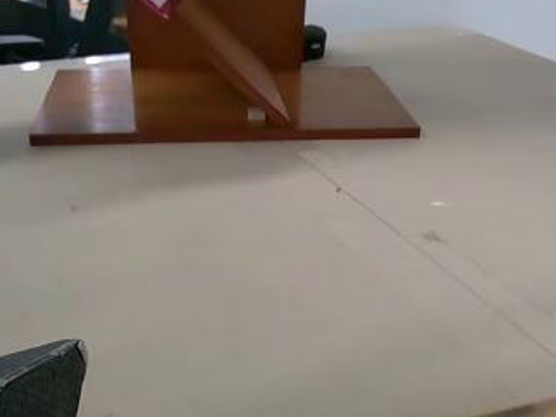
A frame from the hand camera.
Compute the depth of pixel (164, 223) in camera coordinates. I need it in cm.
40.9 cm
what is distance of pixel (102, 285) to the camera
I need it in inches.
13.6 in
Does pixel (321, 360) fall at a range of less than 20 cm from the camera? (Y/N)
N
